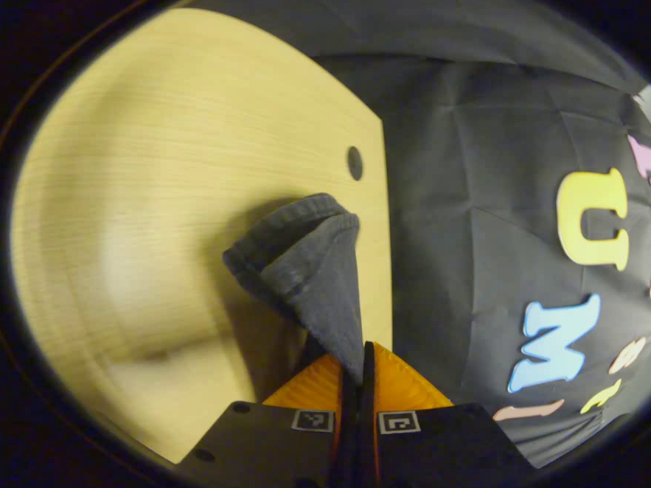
### In three-dimensional space, how far apart are the spot at pixel (441, 135) and the spot at pixel (461, 371)? No need to be exact. Tell me briefly.
approx 870 mm

### For my depth test, please say which of the spot at pixel (515, 193) and the spot at pixel (441, 135) is the farther object. Answer in a sentence.
It's the spot at pixel (441, 135).

### Please determine how far apart the spot at pixel (515, 193) and the spot at pixel (442, 280) are. No need to be exact. Answer in a sentence.
That's roughly 369 mm.

